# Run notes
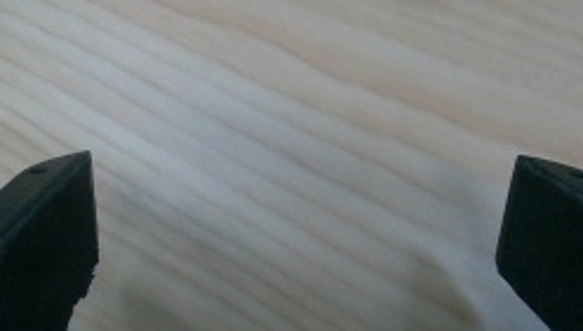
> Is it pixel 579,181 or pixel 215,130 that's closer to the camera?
Pixel 579,181.
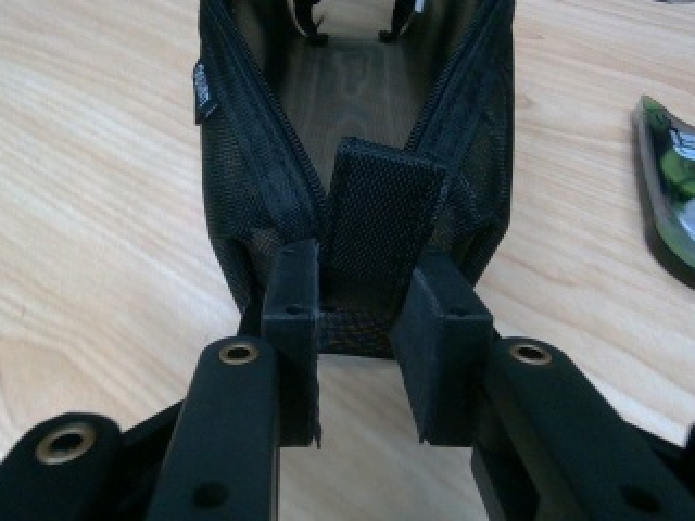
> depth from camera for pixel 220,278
Approx. 16.4 cm.
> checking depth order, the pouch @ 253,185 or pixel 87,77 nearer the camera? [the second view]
The pouch @ 253,185.
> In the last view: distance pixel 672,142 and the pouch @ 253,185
Approx. 18.0 cm.
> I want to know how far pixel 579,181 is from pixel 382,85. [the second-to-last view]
Approx. 6.2 cm.
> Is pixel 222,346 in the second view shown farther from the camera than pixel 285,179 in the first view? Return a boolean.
False
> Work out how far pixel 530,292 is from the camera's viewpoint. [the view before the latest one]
Approx. 9.4 cm.
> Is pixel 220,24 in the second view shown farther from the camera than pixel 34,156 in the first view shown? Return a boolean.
False
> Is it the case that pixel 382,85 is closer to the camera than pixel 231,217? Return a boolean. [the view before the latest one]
False
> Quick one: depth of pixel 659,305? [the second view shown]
Approx. 16.5 cm.
